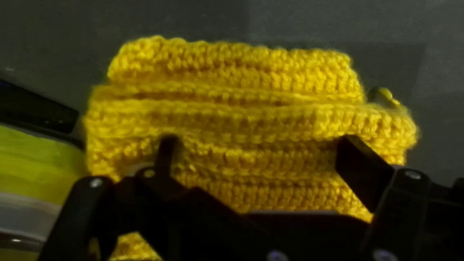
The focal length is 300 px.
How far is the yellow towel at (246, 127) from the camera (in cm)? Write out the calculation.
Physical size ≈ 17.2 cm
Opposite edges: (85, 114), (416, 141)
Apparent size = √((416 − 85)² + (141 − 114)²) = 332 px
Depth = focal length × physical size / apparent size = 300 × 17.2 / 332 = 15.5 cm
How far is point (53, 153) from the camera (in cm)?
15.8
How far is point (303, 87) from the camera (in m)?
0.156
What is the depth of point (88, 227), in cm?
8.7
